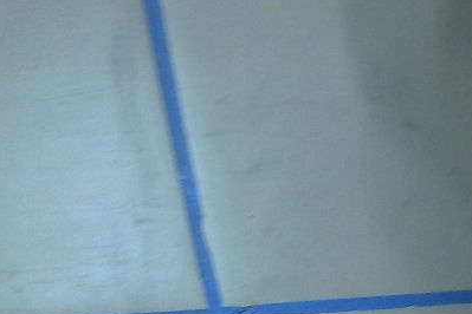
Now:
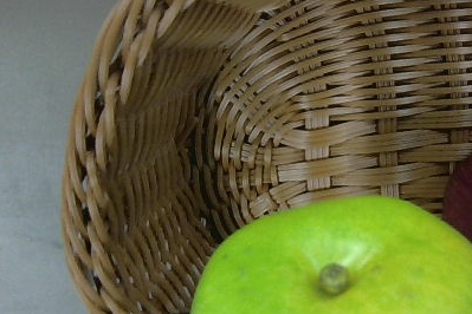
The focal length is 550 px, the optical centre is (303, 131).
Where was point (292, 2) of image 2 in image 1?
out of view
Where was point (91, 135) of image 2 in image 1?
out of view
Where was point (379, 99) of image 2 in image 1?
out of view
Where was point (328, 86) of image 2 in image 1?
out of view
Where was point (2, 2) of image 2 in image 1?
out of view
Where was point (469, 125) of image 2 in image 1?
out of view
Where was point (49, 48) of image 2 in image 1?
out of view
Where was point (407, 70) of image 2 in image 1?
out of view
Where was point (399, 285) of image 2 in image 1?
out of view
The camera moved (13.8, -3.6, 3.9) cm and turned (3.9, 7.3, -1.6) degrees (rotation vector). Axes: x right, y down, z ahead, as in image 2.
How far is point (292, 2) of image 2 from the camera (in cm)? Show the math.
In image 1: out of view, so can't triangulate
Depth ≈ 24.2 cm
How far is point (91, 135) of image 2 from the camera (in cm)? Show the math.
In image 1: out of view, so can't triangulate
Depth ≈ 18.6 cm
